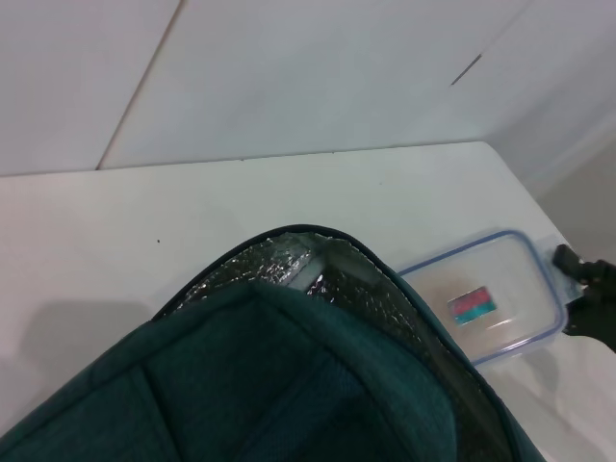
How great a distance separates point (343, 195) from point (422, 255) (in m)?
0.11

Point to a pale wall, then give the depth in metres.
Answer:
(319,67), 0.470 metres

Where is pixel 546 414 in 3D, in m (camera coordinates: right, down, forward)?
(0.238, 0.177, 0.579)

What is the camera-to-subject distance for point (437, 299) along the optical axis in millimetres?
586

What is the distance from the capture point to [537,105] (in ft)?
2.81

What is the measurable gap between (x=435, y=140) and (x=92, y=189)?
0.48 meters

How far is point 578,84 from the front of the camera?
868 millimetres

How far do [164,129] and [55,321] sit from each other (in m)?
0.16

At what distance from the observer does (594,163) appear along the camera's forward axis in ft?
4.58

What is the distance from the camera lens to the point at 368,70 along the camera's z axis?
516mm

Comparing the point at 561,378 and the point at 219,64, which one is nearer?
the point at 219,64

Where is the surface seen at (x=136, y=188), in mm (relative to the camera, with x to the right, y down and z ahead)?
(-126, -35, 445)

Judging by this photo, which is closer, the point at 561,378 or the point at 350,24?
the point at 350,24

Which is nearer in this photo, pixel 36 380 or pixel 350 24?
pixel 36 380

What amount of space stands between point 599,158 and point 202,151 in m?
1.20

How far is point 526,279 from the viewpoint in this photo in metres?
0.71

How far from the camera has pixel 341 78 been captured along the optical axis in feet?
1.65

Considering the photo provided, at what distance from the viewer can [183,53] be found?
1.229ft
